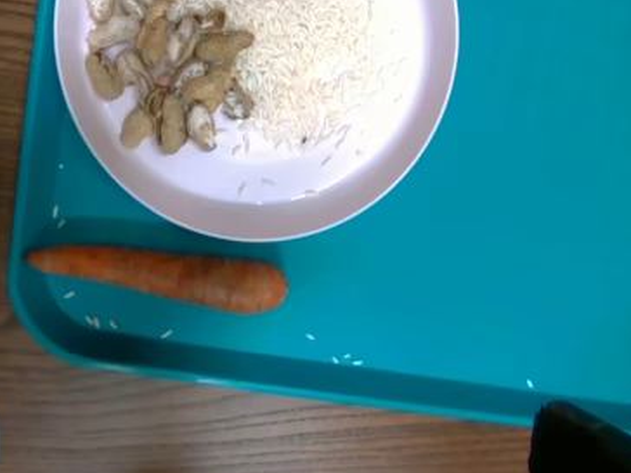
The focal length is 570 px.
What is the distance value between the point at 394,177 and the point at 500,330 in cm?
12.0

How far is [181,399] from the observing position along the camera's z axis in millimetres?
314

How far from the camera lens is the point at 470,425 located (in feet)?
1.159

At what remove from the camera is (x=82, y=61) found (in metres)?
0.250

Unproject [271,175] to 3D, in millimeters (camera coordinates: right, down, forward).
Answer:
(-23, -31, 287)

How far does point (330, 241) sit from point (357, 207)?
29mm

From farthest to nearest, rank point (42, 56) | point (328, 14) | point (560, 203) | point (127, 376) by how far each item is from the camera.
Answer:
point (560, 203)
point (127, 376)
point (328, 14)
point (42, 56)

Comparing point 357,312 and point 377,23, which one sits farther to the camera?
point 357,312

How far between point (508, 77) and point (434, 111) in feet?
0.175

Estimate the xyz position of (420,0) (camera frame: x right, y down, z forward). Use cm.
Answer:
(5.0, -11.3, 27.1)

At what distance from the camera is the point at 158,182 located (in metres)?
0.274

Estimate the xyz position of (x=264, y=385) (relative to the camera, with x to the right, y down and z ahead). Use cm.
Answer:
(-2.8, 8.0, 30.3)

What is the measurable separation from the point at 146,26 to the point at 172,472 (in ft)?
0.803

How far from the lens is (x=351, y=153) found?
0.291 meters

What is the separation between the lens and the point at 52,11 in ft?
0.792

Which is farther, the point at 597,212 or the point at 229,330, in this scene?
the point at 597,212

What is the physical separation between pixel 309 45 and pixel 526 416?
0.801 feet

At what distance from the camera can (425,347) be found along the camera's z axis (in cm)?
33.1

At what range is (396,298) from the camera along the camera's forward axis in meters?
0.320

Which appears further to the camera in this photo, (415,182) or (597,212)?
(597,212)

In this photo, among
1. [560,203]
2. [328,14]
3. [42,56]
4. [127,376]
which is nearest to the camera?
[42,56]

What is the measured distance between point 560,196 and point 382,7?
0.145 m

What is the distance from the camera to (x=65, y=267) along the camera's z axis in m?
0.260
